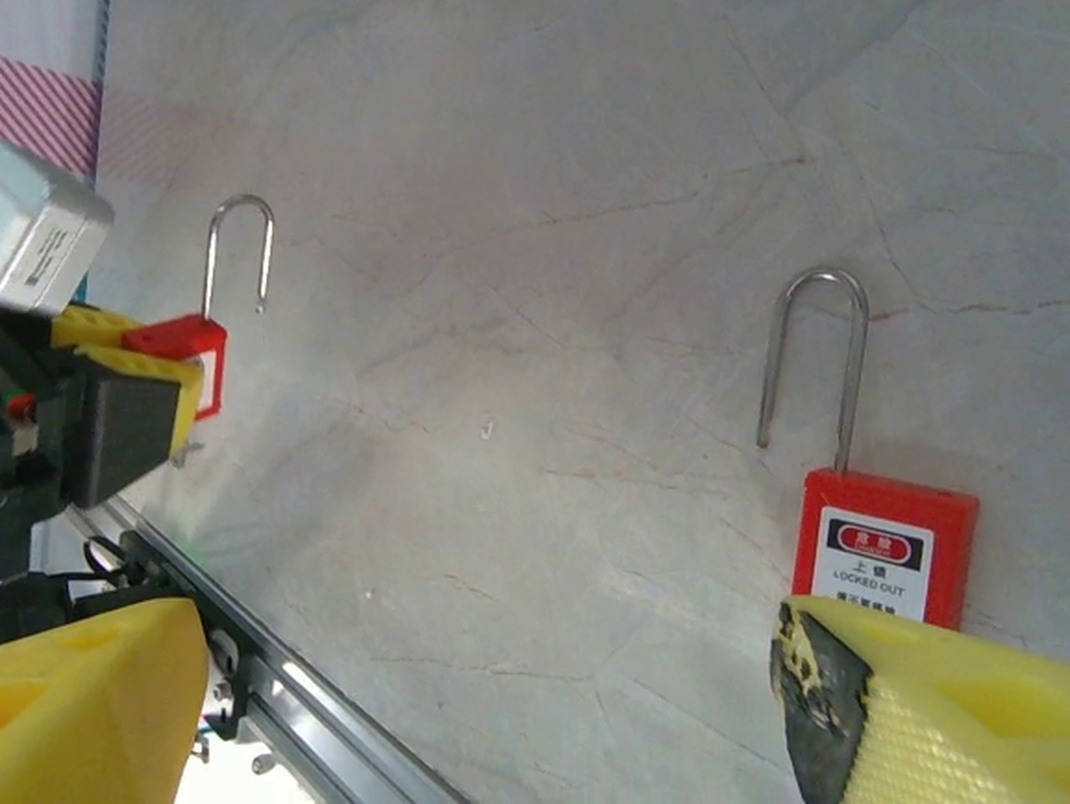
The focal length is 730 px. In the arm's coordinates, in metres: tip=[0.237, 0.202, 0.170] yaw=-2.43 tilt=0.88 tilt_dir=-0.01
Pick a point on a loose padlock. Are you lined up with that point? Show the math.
Loose padlock: at (885, 547)
Spot straight below the gripper: (835, 517)
Offset right in the picture ≈ 0.013 m
Offset up in the picture ≈ -0.007 m
Picture right, in the arm's axes = (cos(yaw), sin(yaw)) = (cos(-2.43), sin(-2.43)) = (-0.757, -0.653)
Picture up, in the arm's axes = (-sin(yaw), cos(yaw)) = (0.653, -0.757)
Move = offset right × picture right + offset up × picture up = 0.013 × (-0.757, -0.653) + (-0.007) × (0.653, -0.757) = (-0.014, -0.003) m
New position = tip + move = (0.237, 0.202) + (-0.014, -0.003) = (0.223, 0.199) m
Distance to move = √((-0.014)² + (-0.003)²) = 0.014 m
Lined up (within 0.02 m)? 0.014 < 0.02, so yes
